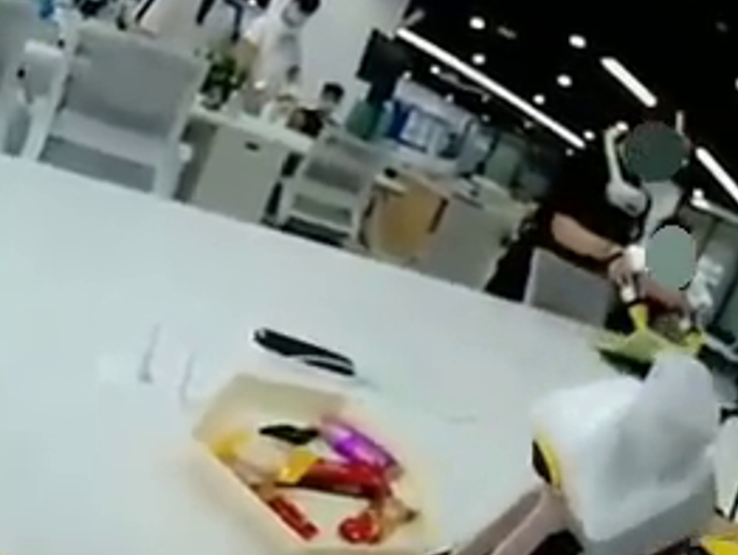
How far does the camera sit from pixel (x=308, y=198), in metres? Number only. 3.112
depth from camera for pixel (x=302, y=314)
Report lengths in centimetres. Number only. 78.2
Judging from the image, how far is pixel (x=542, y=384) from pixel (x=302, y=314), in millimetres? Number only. 434
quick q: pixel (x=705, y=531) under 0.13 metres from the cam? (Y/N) N
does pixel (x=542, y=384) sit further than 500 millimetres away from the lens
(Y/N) Y
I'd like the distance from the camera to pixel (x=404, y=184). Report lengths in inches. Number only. 183.9
